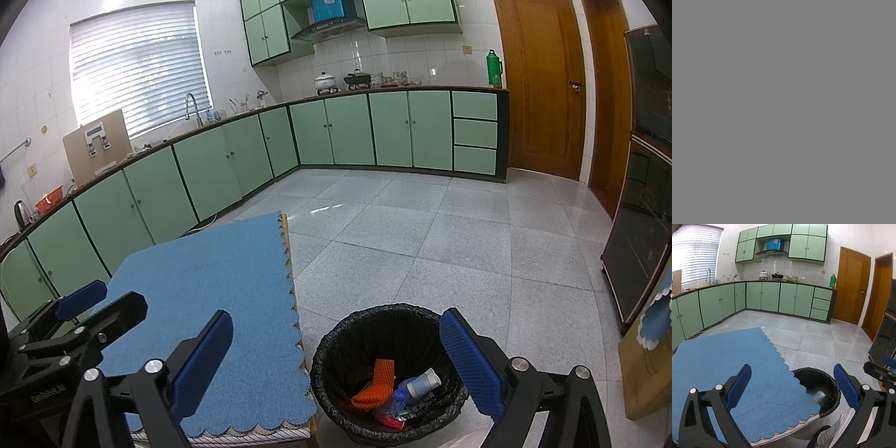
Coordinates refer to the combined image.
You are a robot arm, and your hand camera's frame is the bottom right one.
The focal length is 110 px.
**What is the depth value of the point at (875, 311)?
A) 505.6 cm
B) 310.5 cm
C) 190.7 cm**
C

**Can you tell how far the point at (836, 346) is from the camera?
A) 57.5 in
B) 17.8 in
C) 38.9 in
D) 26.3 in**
A

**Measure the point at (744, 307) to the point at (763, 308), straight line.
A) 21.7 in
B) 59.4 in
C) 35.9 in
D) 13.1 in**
A

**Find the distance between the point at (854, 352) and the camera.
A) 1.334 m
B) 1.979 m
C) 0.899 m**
A

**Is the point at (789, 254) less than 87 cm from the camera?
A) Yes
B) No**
B

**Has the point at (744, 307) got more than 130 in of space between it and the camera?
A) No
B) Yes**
A

